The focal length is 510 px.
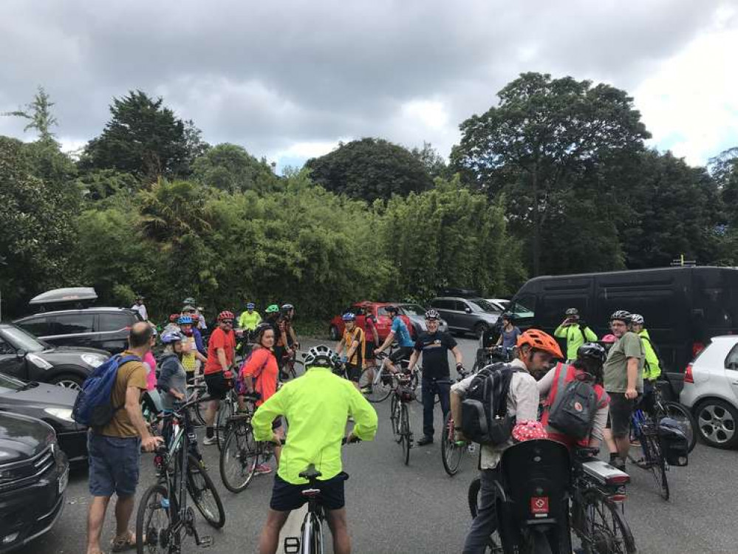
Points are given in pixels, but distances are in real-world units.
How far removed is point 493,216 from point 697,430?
71.2 feet

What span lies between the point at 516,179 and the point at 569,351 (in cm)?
2842

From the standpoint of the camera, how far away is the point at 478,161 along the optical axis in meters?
35.4

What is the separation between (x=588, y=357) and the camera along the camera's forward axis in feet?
11.5

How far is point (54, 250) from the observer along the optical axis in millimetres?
17562

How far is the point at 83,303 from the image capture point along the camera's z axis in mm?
14211

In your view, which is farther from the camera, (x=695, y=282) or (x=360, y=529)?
(x=695, y=282)

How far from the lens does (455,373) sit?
40.2 ft

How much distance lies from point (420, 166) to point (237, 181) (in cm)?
1585

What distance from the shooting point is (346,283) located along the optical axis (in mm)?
21484

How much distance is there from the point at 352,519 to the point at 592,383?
247cm

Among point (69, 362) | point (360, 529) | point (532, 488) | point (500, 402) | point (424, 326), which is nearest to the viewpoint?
point (532, 488)

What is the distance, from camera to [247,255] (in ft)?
62.8

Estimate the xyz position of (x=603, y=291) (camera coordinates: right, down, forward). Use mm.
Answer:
(4504, 277, 9781)

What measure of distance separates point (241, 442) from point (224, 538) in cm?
140

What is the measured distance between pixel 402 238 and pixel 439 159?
3313cm

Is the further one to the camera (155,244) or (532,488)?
(155,244)

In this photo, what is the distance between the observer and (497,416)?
10.7ft

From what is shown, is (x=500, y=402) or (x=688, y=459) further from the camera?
(x=688, y=459)

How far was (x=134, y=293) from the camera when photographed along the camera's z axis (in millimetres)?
17766

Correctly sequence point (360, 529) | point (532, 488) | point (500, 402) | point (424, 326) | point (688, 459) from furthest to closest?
point (424, 326) → point (688, 459) → point (360, 529) → point (500, 402) → point (532, 488)

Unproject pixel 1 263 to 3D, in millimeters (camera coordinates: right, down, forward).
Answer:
(-11558, -429, 15977)

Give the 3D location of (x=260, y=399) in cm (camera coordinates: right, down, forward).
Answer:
(-112, 127, 524)
